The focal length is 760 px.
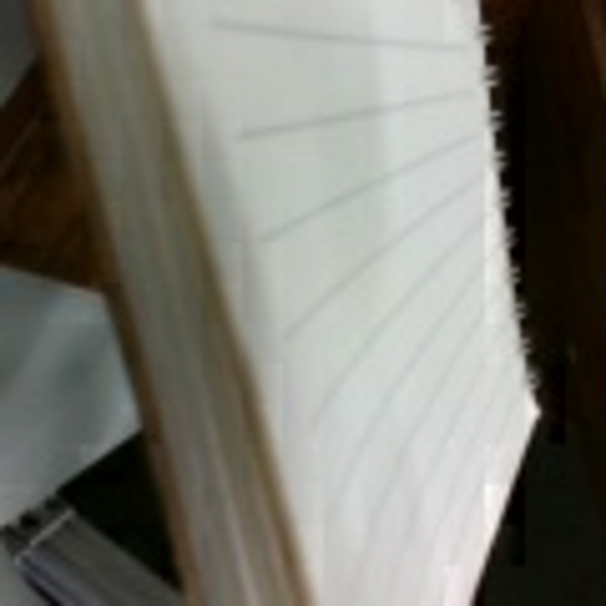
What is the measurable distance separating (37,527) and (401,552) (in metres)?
0.52

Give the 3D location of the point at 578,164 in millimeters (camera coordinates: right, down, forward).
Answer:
(86, -56, 264)

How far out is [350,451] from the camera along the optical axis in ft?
0.25

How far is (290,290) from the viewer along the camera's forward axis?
2.56 inches

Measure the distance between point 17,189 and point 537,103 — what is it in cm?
19.4

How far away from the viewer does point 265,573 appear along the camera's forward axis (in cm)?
5.8

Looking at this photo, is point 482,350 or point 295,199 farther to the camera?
point 482,350

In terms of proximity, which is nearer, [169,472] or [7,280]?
[169,472]

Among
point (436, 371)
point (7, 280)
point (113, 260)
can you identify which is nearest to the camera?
point (113, 260)

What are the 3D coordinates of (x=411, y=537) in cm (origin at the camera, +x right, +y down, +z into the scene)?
(1.0, 2.5, 9.2)

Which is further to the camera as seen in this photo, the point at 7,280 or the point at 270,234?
the point at 7,280

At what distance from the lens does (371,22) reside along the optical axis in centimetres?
9.5

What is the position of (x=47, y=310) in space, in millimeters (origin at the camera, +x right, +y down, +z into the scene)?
(-128, -8, 354)

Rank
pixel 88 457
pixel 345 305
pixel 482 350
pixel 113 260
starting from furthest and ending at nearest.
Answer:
pixel 88 457 > pixel 482 350 > pixel 345 305 > pixel 113 260

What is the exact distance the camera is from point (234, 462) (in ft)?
0.18

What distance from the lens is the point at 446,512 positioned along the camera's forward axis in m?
0.11

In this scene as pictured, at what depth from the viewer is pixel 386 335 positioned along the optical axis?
90mm

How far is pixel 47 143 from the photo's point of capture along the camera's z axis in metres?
0.25

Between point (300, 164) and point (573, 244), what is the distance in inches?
9.47

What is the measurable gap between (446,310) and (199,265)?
7.3 centimetres

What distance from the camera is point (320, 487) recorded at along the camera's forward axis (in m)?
0.07

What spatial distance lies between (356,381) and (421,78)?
5.8 centimetres
